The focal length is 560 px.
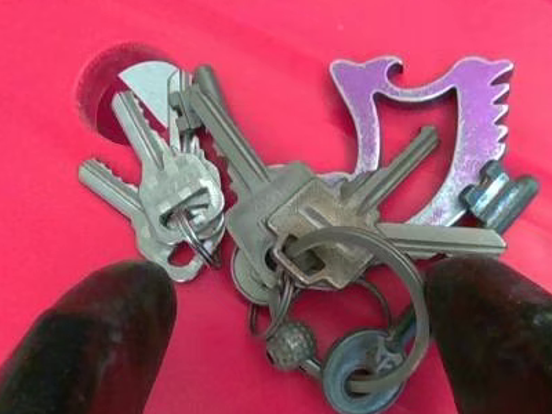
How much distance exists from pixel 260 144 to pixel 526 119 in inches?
2.42

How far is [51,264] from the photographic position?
13.6 centimetres

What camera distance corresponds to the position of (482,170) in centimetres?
11.9

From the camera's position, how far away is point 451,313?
3.59 inches

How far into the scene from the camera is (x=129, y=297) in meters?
0.082

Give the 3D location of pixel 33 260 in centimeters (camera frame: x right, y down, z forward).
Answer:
(-6.1, 1.3, 13.7)

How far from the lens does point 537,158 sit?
0.403 ft

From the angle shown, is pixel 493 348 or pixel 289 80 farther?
pixel 289 80

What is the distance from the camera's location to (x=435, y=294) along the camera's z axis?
0.099 metres

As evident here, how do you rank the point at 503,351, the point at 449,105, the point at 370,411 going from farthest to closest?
the point at 449,105
the point at 370,411
the point at 503,351

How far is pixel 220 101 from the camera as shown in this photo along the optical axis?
13.4 cm

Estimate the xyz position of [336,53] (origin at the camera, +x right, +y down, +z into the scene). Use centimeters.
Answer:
(1.4, -3.8, 13.9)

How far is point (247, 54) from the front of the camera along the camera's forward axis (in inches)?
5.66

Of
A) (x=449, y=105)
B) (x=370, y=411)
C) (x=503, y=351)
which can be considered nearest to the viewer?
(x=503, y=351)

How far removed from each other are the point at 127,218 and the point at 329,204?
0.170ft

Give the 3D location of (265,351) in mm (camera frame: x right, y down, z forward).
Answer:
(-3, 32, 119)

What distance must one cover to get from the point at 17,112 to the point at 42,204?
0.095 feet

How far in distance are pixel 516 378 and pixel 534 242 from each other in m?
0.058

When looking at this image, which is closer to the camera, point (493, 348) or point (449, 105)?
point (493, 348)

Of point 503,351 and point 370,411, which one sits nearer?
point 503,351

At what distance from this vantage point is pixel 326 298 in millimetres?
119

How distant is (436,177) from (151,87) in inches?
2.94

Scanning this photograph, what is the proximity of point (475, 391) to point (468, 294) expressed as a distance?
15mm
